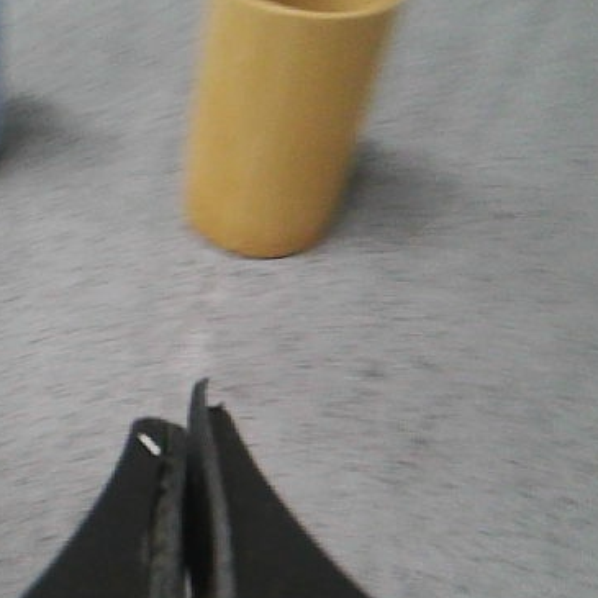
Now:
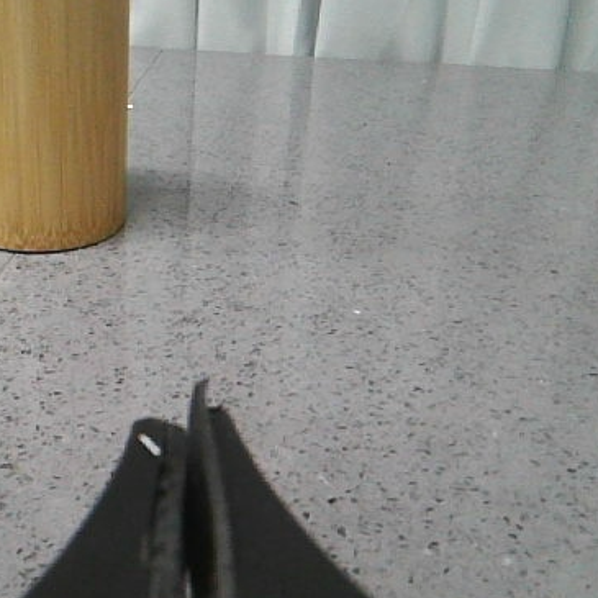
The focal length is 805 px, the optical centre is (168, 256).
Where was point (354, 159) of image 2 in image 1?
[587, 150]
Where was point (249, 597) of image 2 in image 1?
on the gripper
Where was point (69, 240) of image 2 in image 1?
[279, 250]
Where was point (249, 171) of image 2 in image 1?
[468, 156]
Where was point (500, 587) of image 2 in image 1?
out of view
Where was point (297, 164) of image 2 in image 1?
[521, 151]
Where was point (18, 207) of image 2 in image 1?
[237, 222]
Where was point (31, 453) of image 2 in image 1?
hidden
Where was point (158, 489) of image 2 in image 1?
on the gripper
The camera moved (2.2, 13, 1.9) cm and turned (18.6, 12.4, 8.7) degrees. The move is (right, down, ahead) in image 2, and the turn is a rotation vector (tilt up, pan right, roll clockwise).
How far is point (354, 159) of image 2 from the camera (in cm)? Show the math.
In image 1: (587, 150)
Lens distortion: small
Corrected for the turn = (587, 150) rotated by (-18.6, -12.4, -8.7) degrees = (385, 367)
Parallax in y = 367 - 159 = 208 px
Pixels from centre = 367 - 256 = 111 px
Depth = (focal length * move down - pixels from centre * move ahead) / parallax = (805 * 13 - 111 * 1.9) / 208 = (10465 - 210.9) / 208 = 10254.1 / 208 = 49.3 cm
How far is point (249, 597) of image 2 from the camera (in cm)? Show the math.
In image 1: it moves with the camera, so can't triangulate
Depth: about 7.0 cm
